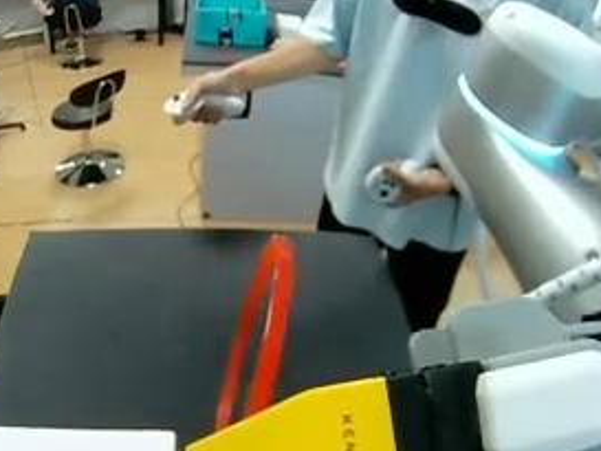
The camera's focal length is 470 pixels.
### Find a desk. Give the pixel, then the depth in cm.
(x=93, y=322), 67 cm

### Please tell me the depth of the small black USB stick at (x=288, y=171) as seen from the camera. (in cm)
No small black USB stick in view, so I can't say.

